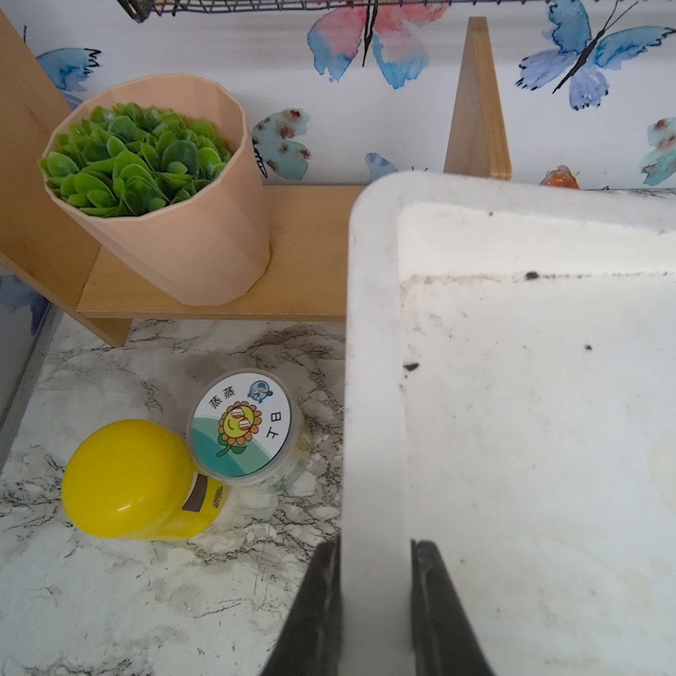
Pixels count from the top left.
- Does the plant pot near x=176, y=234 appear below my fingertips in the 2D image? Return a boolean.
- False
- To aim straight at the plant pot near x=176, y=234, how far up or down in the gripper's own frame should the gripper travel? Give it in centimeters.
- 3.7 cm up
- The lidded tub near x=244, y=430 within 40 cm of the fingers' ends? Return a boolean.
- True
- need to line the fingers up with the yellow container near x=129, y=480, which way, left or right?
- Left
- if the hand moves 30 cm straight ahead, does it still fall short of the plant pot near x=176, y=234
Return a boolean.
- False
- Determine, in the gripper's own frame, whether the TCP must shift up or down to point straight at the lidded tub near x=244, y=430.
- Down
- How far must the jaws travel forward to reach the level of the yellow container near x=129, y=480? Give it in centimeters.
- About 11.7 cm
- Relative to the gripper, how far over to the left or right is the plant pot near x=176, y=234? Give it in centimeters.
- 12.2 cm left
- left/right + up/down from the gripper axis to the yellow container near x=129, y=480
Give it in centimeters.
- 15.4 cm left, 9.6 cm down
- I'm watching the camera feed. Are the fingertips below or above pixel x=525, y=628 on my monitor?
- Above
